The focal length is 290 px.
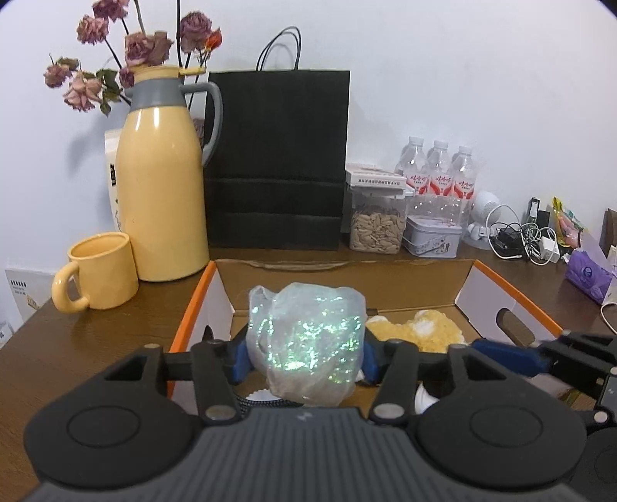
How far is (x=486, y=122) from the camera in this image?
537mm

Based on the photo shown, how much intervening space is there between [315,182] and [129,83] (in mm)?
363

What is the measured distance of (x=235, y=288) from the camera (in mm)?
311

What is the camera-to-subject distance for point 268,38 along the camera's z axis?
1.536 ft

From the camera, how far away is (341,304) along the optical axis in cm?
13.0

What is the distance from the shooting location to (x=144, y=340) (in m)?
0.27

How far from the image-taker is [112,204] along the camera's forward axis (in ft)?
1.39

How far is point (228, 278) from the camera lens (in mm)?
305

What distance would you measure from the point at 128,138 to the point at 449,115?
24.76 inches

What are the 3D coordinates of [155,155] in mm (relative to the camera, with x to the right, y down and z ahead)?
(-198, -135, 326)

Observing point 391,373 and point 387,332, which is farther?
point 387,332

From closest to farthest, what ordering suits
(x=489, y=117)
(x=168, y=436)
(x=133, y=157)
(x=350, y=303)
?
(x=168, y=436) → (x=350, y=303) → (x=133, y=157) → (x=489, y=117)

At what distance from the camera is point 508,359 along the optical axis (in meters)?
0.13

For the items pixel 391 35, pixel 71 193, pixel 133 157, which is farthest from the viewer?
pixel 71 193

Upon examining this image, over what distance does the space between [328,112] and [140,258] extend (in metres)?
0.38

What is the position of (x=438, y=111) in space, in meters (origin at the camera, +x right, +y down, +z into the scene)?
(0.295, -0.325, 0.534)

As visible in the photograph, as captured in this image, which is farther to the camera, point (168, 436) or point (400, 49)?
point (400, 49)

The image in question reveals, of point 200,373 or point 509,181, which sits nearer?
point 200,373

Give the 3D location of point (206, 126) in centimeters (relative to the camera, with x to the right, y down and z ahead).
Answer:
(-17.6, -23.2, 45.1)

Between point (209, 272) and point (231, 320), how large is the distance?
7.2cm

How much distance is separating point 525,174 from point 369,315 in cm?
64.3

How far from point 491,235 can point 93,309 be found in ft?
2.67

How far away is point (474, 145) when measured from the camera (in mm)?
562
